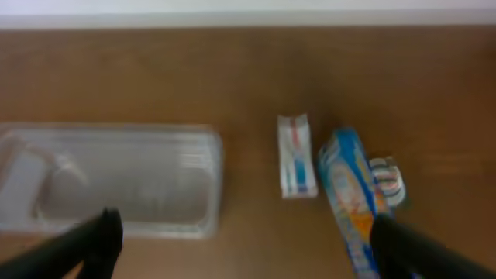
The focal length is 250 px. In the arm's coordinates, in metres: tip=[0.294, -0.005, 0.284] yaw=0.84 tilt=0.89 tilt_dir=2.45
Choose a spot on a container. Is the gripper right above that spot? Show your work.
Container: at (80, 169)
Going straight down, the gripper lands at: (256, 254)
Error right in the image ≈ -0.292 m
Error up in the image ≈ 0.126 m
Image right, in the arm's axes = (cos(yaw), sin(yaw)) = (cos(0.84), sin(0.84)) = (0.667, 0.745)
Image up, in the arm's axes = (-sin(yaw), cos(yaw)) = (-0.745, 0.667)
Move = error right × image right + error up × image up = -0.292 × (0.667, 0.745) + 0.126 × (-0.745, 0.667) = (-0.289, -0.133) m
New position = tip + move = (0.294, -0.005) + (-0.289, -0.133) = (0.005, -0.138) m
Distance to move = √((-0.289)² + (-0.133)²) = 0.318 m
Lined up (within 0.02 m)? 0.318 ≥ 0.02, so no
